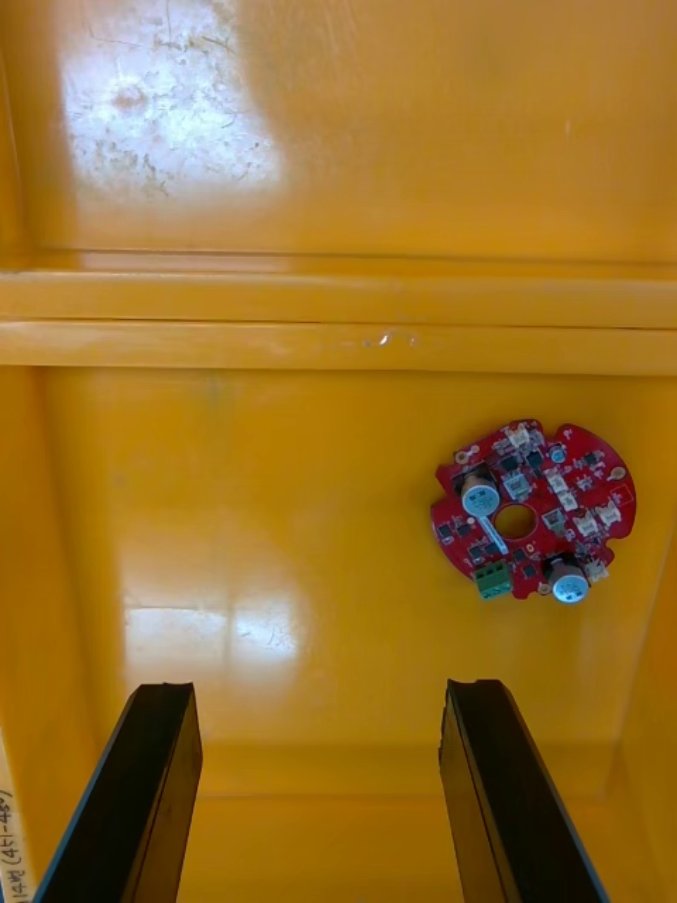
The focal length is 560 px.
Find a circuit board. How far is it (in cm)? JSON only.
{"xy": [574, 494], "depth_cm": 25.0}
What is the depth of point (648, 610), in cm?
28.6
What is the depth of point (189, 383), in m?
0.247
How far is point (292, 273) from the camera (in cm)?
18.0
